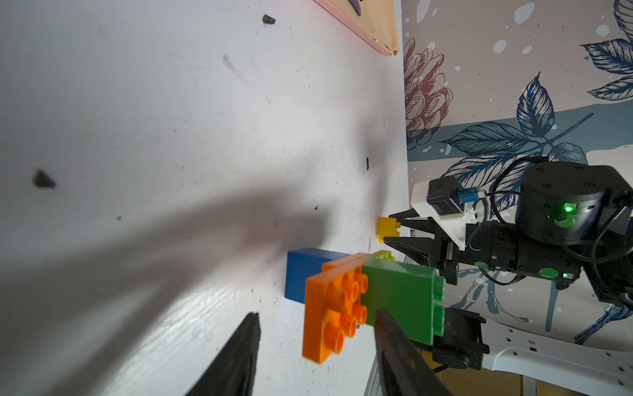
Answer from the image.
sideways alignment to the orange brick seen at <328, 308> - Right: 6 millimetres.
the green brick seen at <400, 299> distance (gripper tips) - 50 millimetres.
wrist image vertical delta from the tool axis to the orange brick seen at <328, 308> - Up: 3 millimetres.
